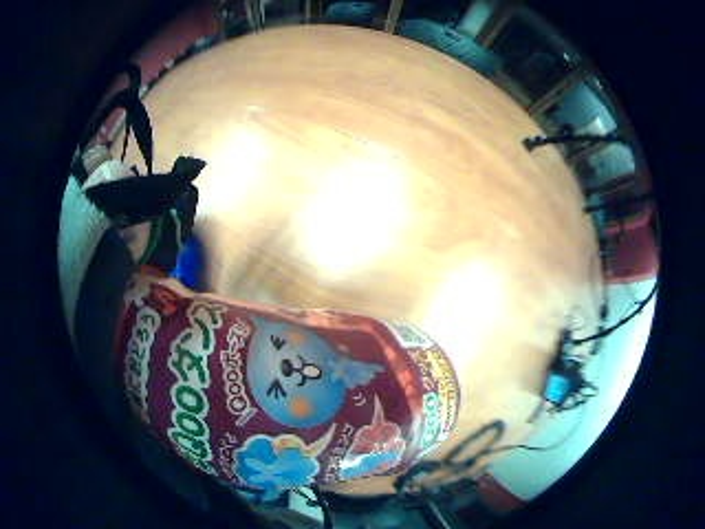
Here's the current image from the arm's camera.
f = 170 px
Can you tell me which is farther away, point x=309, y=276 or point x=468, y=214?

From the camera's viewpoint, the farther of point x=309, y=276 and point x=468, y=214 is point x=468, y=214.

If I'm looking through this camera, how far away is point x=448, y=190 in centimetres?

In this image, the depth of point x=448, y=190 is roughly 20.0 cm.

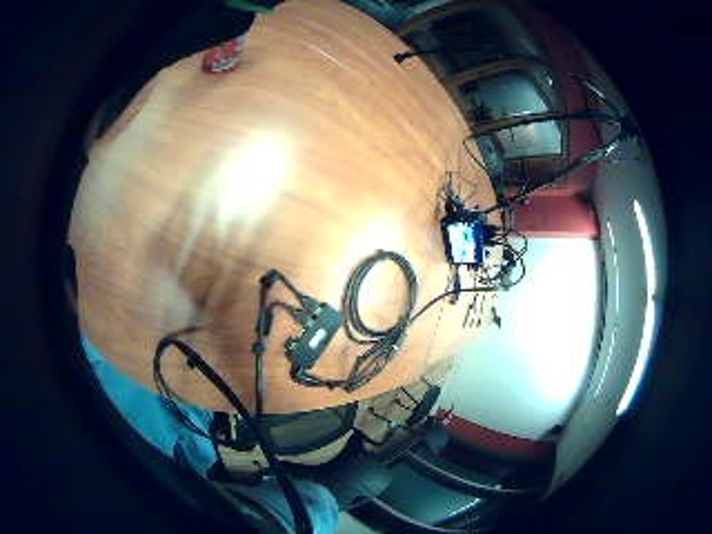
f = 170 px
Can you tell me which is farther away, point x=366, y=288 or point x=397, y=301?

From the camera's viewpoint, the farther of point x=366, y=288 and point x=397, y=301 is point x=397, y=301.

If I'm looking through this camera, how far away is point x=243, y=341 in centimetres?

In this image, the depth of point x=243, y=341 is roughly 15.7 cm.

